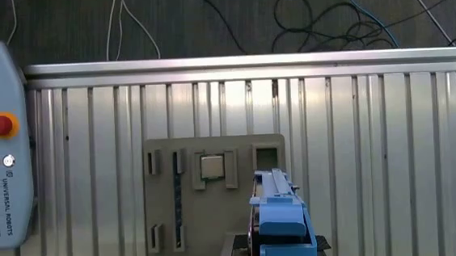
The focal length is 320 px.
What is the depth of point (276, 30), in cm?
132.3
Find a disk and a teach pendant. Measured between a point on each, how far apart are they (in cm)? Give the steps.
Disk: pixel (285, 249), depth ≈ 12.1 cm
Teach pendant: pixel (13, 171), depth ≈ 44.4 cm
Offset in the image plane ≈ 35.2 cm
Depth offset = 44.4 − 12.1 = 32.3 cm
Total distance = √(offset in the image plane² + depth offset²) = √(35.2² + 32.3²) = 47.8 cm
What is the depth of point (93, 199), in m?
0.484
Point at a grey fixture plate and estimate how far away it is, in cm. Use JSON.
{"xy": [214, 196], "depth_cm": 47.1}
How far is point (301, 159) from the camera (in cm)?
48.1
